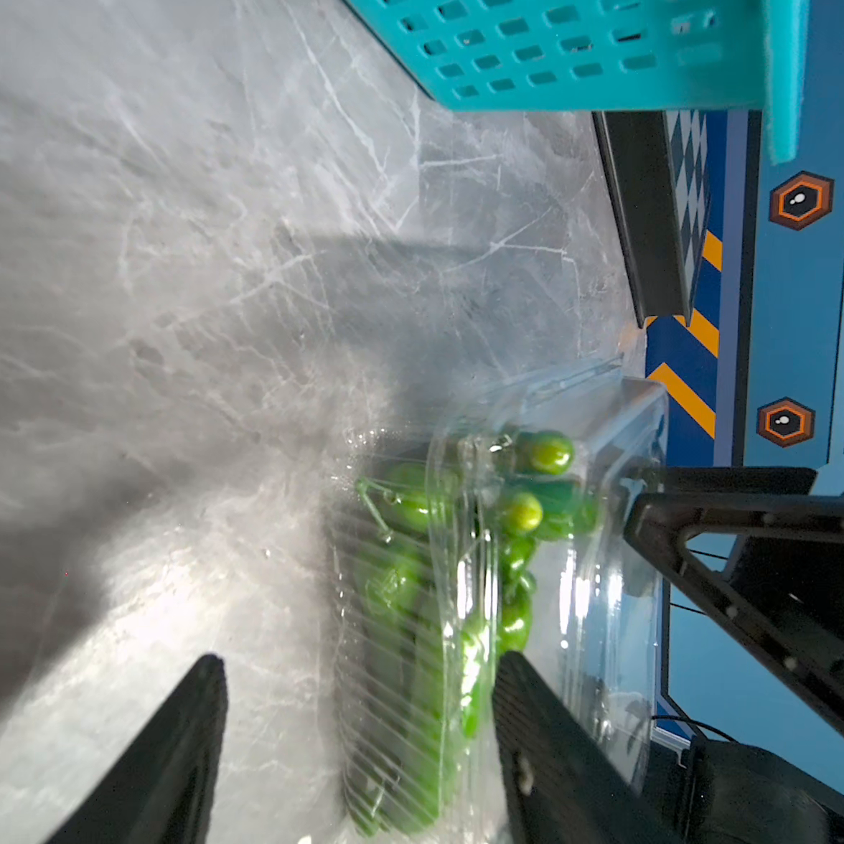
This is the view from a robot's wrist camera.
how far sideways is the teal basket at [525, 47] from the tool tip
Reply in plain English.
The TCP must translate sideways to align with the teal basket at [525, 47], by 0.045 metres right.
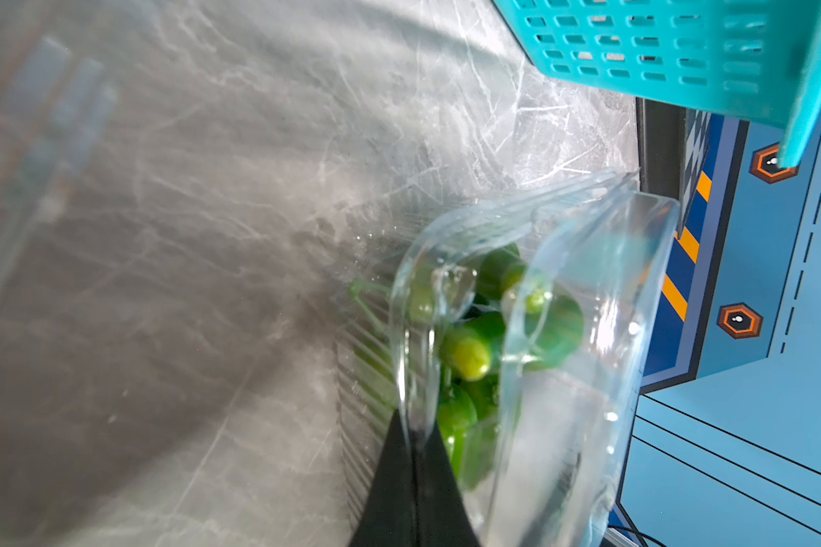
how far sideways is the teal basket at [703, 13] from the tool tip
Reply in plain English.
The TCP must translate sideways to align with the teal basket at [703, 13], by 0.086 metres right.
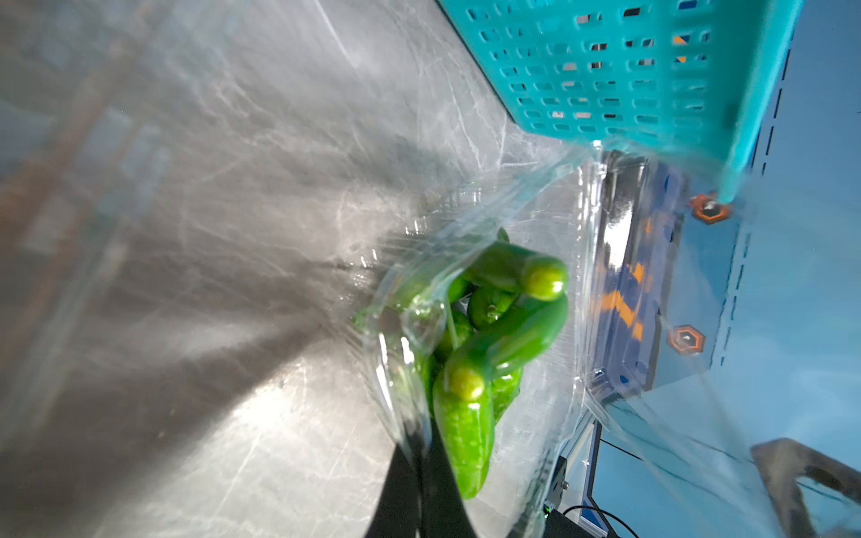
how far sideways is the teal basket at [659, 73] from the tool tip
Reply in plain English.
The TCP must translate sideways to align with the teal basket at [659, 73], by 0.083 metres right.
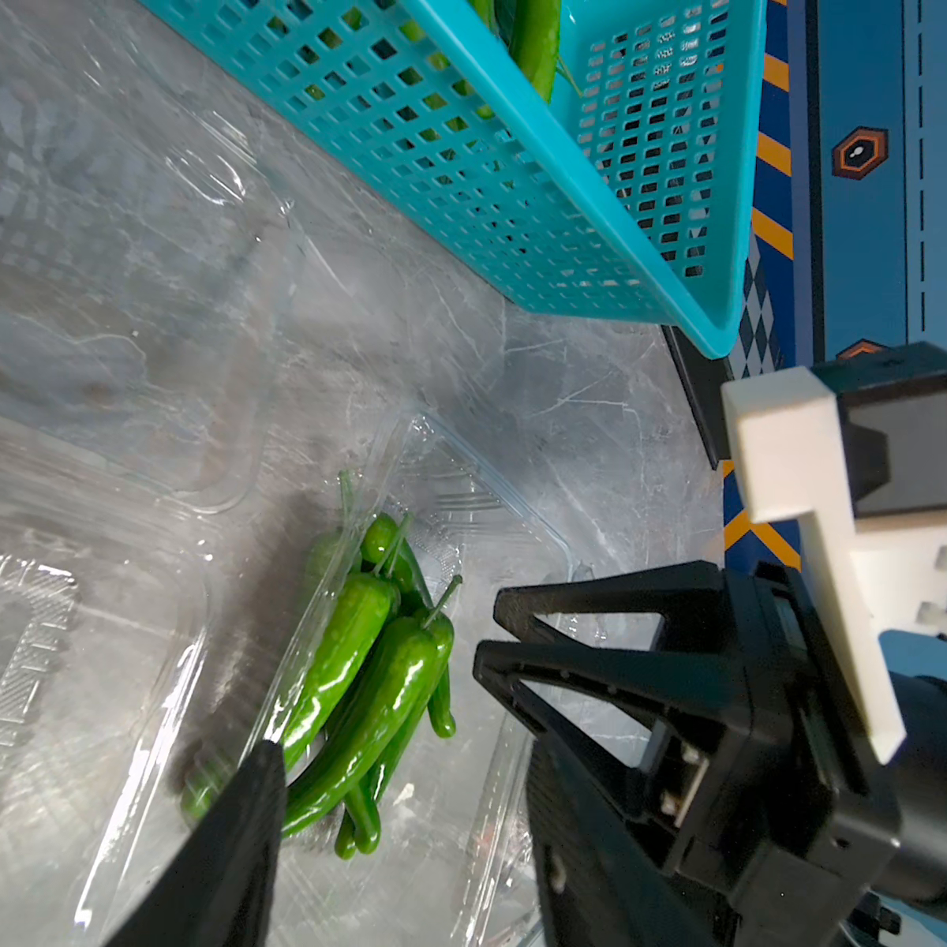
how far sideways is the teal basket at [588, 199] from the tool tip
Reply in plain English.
The TCP must translate sideways to align with the teal basket at [588, 199], by 0.055 metres right.
